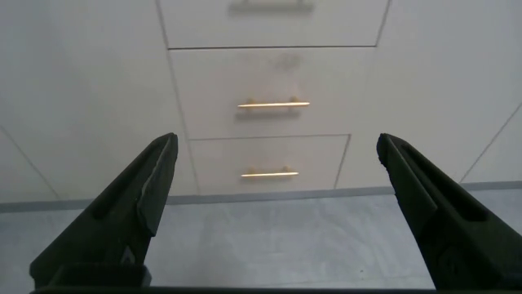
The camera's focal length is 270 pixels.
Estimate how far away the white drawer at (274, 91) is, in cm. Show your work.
Actual size ~ 37.5 cm
Endpoints: (179, 94), (363, 90)
Size in the image = sqrt((363 - 179)**2 + (94 - 90)**2) = 184 px
Distance = focal length * actual size / size in the image = 270 * 37.5 / 184 = 55.0 cm
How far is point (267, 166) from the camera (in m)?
0.675
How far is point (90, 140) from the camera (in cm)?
57.5
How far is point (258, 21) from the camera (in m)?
0.445
